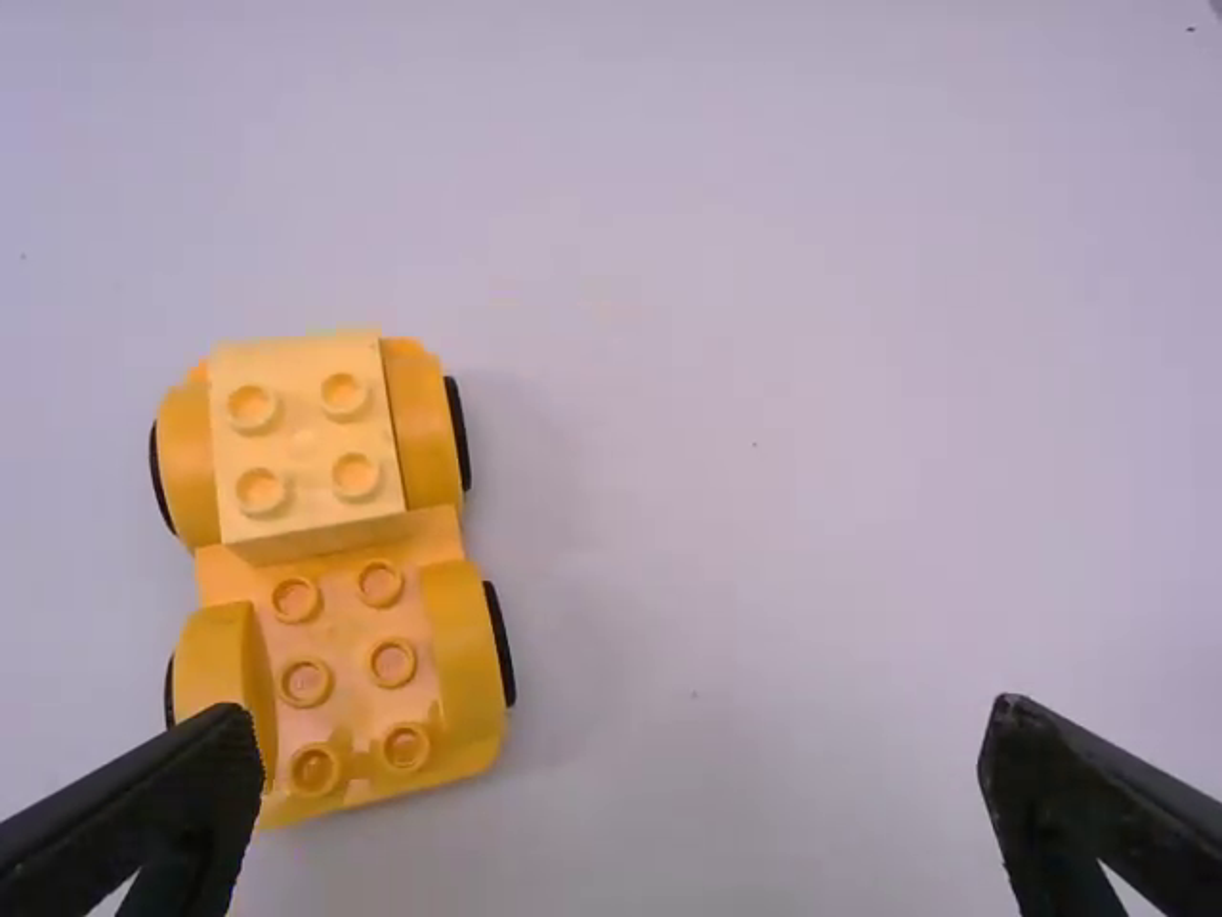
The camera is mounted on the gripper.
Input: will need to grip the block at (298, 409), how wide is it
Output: 3.1 cm
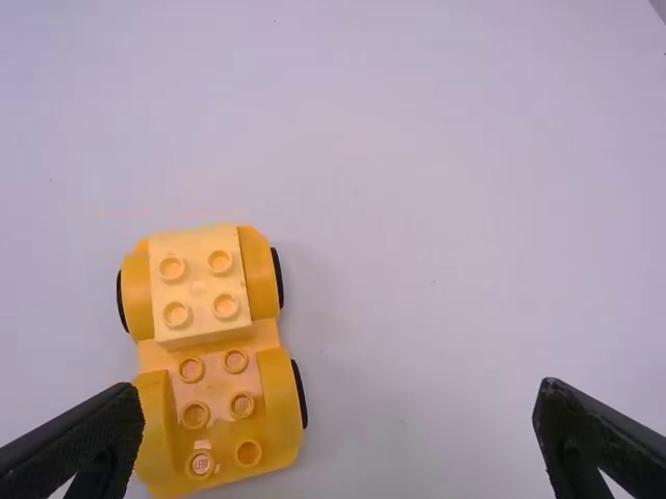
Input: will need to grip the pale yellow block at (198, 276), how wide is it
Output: 3.1 cm
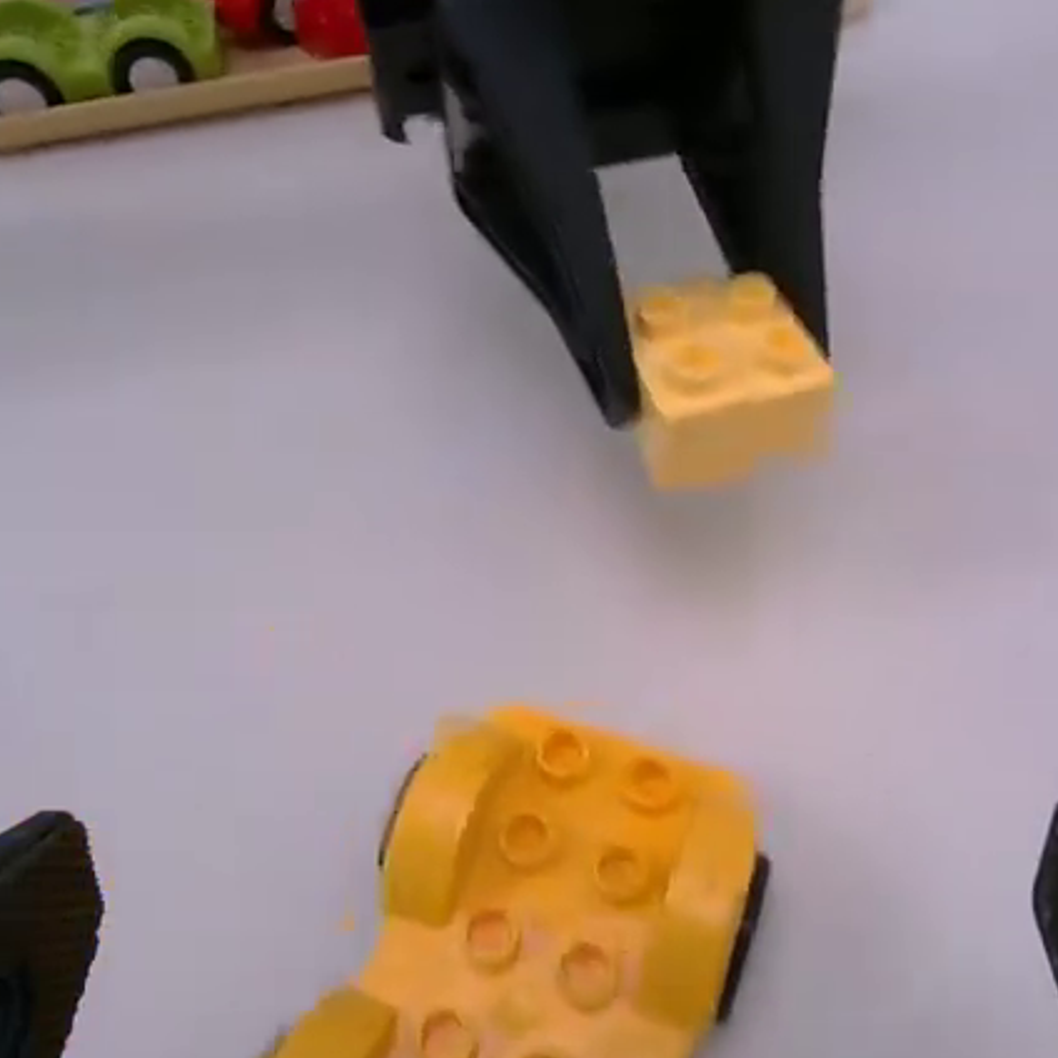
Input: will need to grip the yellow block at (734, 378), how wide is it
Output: 3.3 cm
